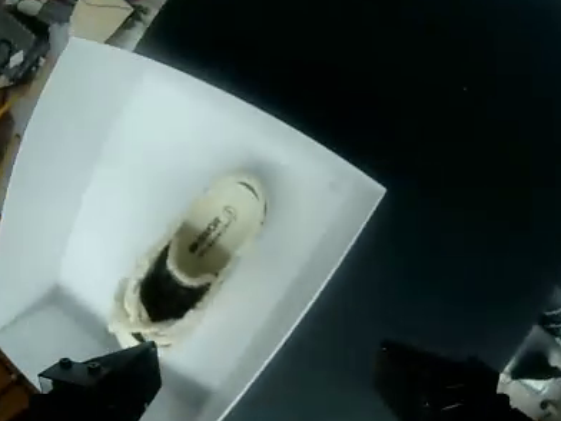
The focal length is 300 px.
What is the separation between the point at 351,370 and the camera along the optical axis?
339 mm

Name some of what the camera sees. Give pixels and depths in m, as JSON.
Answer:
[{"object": "cream shoe", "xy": [203, 245], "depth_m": 0.314}]

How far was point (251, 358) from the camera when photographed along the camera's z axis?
27.1 centimetres

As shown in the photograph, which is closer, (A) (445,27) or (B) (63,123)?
(B) (63,123)

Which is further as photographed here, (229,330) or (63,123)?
(229,330)

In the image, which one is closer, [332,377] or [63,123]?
[63,123]

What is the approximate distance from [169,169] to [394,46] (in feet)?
0.998

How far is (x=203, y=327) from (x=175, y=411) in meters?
0.142

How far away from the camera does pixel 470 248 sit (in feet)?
1.040

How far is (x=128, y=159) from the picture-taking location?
13.20 inches

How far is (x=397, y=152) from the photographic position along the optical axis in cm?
31.6

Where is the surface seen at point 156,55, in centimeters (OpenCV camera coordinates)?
(-15.3, -20.2, 32.6)

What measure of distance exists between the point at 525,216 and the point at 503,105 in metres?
0.149

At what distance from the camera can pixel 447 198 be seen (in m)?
0.315

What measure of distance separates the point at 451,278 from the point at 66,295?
536 mm

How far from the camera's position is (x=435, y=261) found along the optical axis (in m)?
0.322

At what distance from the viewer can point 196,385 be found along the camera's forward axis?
35.6cm

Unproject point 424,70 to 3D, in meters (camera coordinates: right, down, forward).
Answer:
(0.172, -0.170, 0.306)
